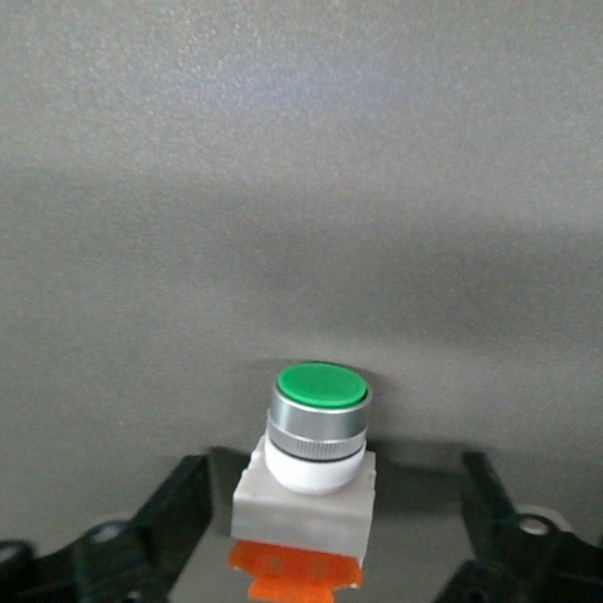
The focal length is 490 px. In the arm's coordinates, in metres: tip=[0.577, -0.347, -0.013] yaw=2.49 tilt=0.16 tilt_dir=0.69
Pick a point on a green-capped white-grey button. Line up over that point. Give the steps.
Green-capped white-grey button: at (318, 434)
Where the gripper would land: (337, 490)
Offset right in the image ≈ -0.001 m
Offset up in the image ≈ 0.039 m
Image right, in the arm's axes = (cos(yaw), sin(yaw)) = (cos(2.49), sin(2.49)) = (-0.795, 0.606)
Image up, in the arm's axes = (-sin(yaw), cos(yaw)) = (-0.606, -0.795)
Move = offset right * image right + offset up * image up = -0.001 * (-0.795, 0.606) + 0.039 * (-0.606, -0.795) = (-0.023, -0.032) m
New position = tip + move = (0.577, -0.347) + (-0.023, -0.032) = (0.554, -0.379) m
Distance to move = sqrt((-0.023)^2 + (-0.032)^2) = 0.039 m
Lined up before the move (within 0.02 m)? 0.039 >= 0.02, so no
